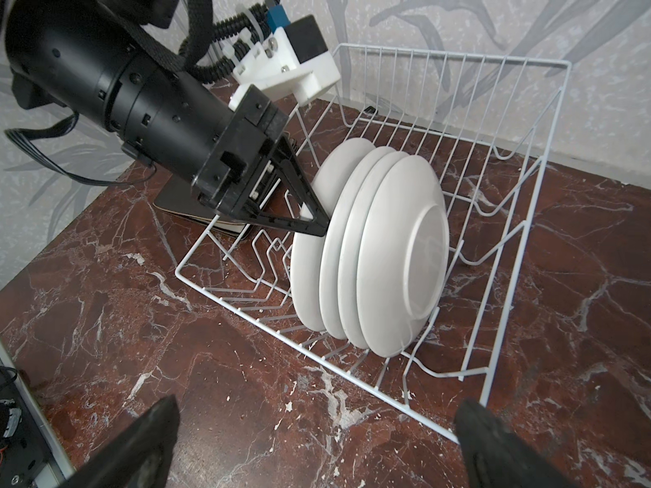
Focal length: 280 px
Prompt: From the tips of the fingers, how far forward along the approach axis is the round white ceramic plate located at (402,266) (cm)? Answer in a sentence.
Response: In the pointing direction, the distance still to close between the jaws and the round white ceramic plate located at (402,266) is 14.5 cm.

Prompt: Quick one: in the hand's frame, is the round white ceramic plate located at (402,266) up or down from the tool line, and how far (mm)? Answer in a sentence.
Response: The gripper's vertical error to the round white ceramic plate located at (402,266), expressed in its own frame, is 32 mm down.

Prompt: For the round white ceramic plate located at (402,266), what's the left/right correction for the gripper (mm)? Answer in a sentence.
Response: The arm's lateral step to align the jaws with the round white ceramic plate located at (402,266) is 79 mm right.

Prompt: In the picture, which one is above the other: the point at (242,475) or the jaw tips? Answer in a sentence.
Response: The jaw tips appear above the point at (242,475) in the picture.

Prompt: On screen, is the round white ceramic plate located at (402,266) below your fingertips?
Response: No.

